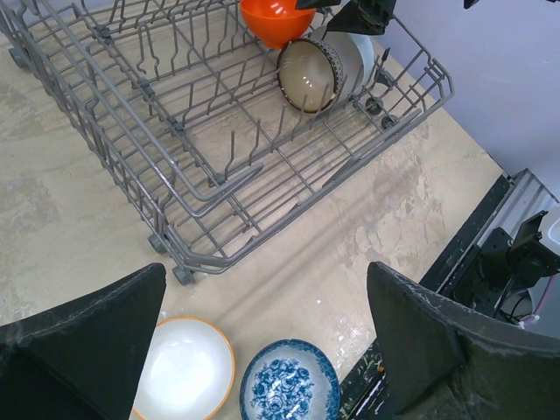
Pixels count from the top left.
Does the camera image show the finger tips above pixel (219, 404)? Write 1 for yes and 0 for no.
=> 1.
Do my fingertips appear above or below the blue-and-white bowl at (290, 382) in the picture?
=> In the picture, the fingertips are above the blue-and-white bowl at (290, 382).
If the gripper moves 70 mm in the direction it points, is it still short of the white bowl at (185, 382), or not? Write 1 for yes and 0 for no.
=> 0
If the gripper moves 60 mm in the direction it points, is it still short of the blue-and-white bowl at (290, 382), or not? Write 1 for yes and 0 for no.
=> 0
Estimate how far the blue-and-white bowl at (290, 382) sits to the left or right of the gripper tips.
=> Just about 17 mm right.
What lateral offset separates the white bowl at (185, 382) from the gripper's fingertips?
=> Roughly 106 mm left for the white bowl at (185, 382).
